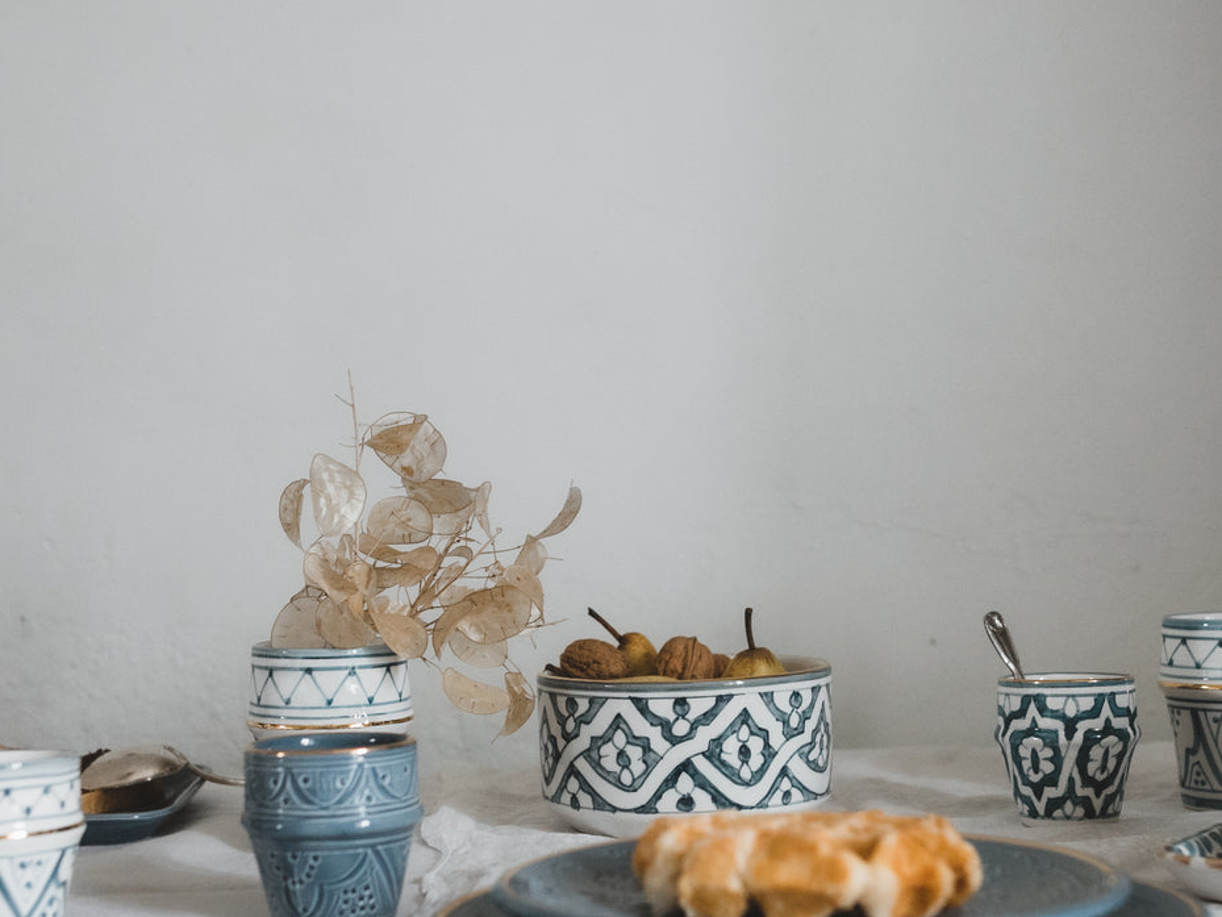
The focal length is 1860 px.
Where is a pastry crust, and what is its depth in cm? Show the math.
Location: (804, 865)
Edges: (633, 865), (979, 868)
Size in pixels = sqrt((979 - 633)^2 + (868 - 865)^2) = 346 px
Actual size ≈ 11.0 cm
Depth = focal length * actual size / size in pixels = 1860 * 11.0 / 346 = 59.1 cm
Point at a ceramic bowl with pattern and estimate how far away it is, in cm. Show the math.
Location: (683, 745)
Edges: (539, 758), (829, 732)
Size in pixels = sqrt((829 - 539)^2 + (758 - 732)^2) = 291 px
Actual size ≈ 14.7 cm
Depth = focal length * actual size / size in pixels = 1860 * 14.7 / 291 = 94.0 cm
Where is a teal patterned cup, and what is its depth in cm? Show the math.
Location: (1068, 743)
Edges: (1059, 675), (1076, 820)
Size in pixels = sqrt((1076 - 1059)^2 + (820 - 675)^2) = 146 px
Actual size ≈ 7.8 cm
Depth = focal length * actual size / size in pixels = 1860 * 7.8 / 146 = 99.4 cm
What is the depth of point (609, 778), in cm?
94.6
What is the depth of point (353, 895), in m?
0.78
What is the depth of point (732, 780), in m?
0.93
